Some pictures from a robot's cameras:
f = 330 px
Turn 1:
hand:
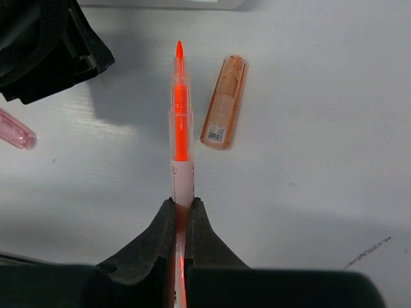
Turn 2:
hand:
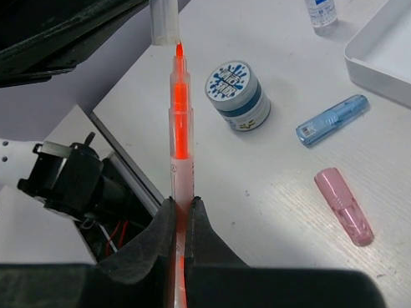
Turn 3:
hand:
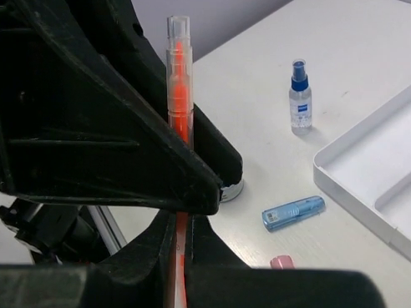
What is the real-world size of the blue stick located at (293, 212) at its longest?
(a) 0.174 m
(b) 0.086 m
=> (b)
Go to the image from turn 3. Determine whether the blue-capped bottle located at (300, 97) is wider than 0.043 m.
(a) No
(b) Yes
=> (a)
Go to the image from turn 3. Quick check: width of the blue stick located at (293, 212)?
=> 0.026 m.
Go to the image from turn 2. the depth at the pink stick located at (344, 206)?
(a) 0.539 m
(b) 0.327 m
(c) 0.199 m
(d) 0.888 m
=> (b)
